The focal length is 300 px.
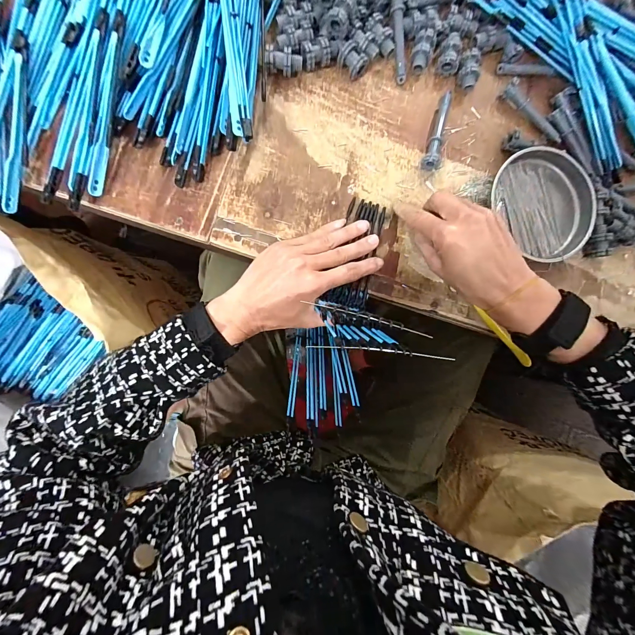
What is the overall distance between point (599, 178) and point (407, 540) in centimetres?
45.9

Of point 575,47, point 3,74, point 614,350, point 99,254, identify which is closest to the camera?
point 614,350

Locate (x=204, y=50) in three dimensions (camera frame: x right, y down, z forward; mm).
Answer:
(-110, -260, 290)

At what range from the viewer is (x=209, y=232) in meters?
0.312

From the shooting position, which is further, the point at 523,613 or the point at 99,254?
the point at 99,254

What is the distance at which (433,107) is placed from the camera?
1.154ft

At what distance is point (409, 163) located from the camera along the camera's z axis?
1.136ft

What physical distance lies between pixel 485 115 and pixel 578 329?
10.94 inches

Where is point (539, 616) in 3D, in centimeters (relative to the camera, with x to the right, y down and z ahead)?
(13.4, 18.0, 18.0)

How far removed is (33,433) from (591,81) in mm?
683

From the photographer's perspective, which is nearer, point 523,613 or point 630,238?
point 523,613

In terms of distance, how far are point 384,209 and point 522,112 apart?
0.221 m

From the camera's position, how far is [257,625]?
149 mm

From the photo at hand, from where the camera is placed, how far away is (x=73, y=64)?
28.0cm

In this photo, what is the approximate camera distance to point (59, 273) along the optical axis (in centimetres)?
33.7

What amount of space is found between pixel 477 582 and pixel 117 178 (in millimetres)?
456

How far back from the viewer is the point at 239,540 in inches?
7.11

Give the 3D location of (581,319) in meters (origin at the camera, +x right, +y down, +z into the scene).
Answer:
(0.225, 0.001, 0.254)

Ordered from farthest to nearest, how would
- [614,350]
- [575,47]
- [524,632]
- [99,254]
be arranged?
[99,254], [575,47], [614,350], [524,632]

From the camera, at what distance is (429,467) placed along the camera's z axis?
46.1cm

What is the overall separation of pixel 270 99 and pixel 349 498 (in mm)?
403

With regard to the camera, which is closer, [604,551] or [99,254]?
[604,551]

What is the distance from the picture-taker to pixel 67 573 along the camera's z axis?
0.166 metres
